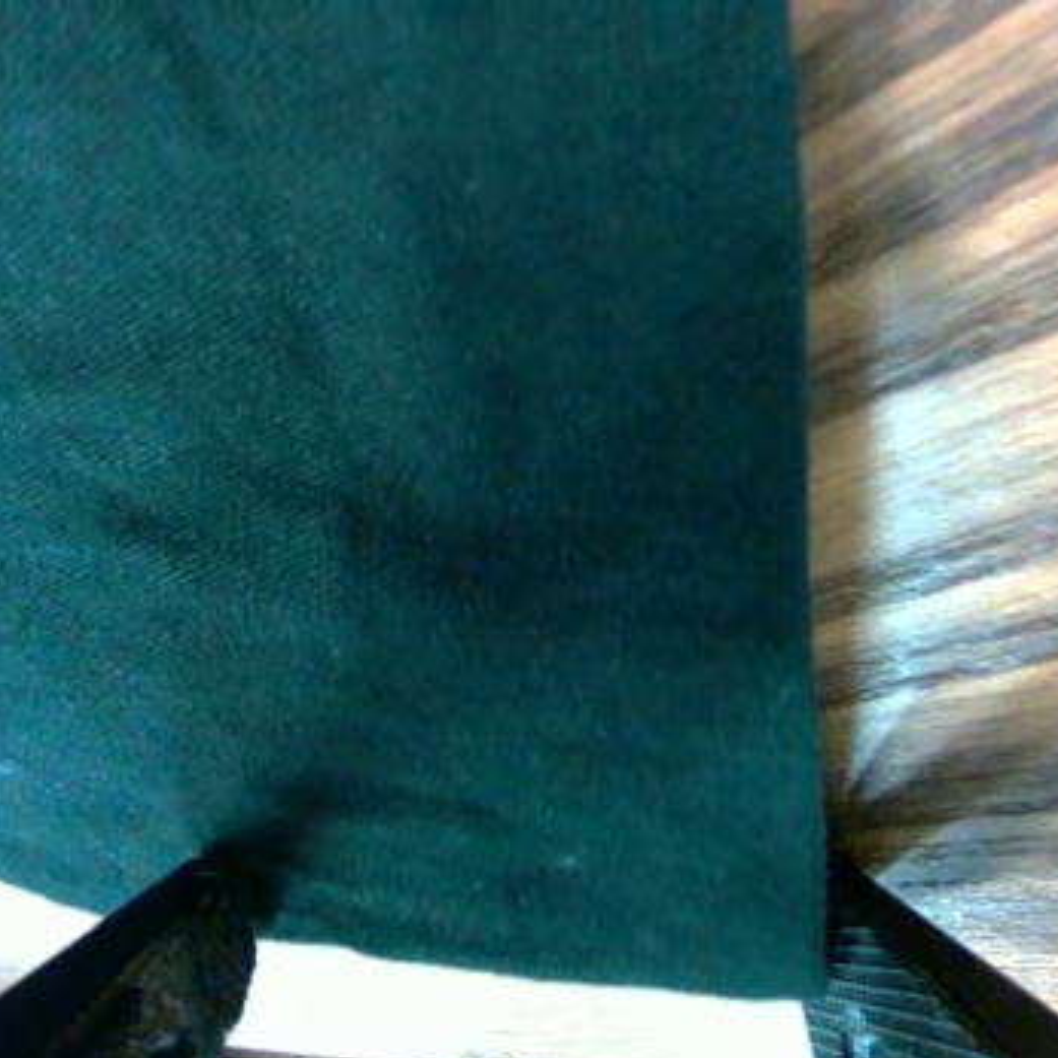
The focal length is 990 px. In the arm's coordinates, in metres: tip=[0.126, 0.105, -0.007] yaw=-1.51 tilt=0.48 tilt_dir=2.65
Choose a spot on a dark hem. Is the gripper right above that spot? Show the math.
Dark hem: pixel (471, 885)
Where the gripper would land: (530, 877)
Gap right in the image ≈ -0.006 m
Gap up in the image ≈ -0.006 m
Image right, in the arm's axes = (cos(yaw), sin(yaw)) = (cos(-1.51), sin(-1.51)) = (0.061, -0.998)
Image up, in the arm's axes = (-sin(yaw), cos(yaw)) = (0.998, 0.061)
Move = gap right × image right + gap up × image up = -0.006 × (0.061, -0.998) + (-0.006) × (0.998, 0.061) = (-0.006, 0.006) m
Target = tip + move = (0.126, 0.105) + (-0.006, 0.006) = (0.120, 0.111) m
Length of the move = √((-0.006)² + 0.006²) = 0.008 m
Lined up (within 0.02 m)? 0.008 < 0.02, so yes
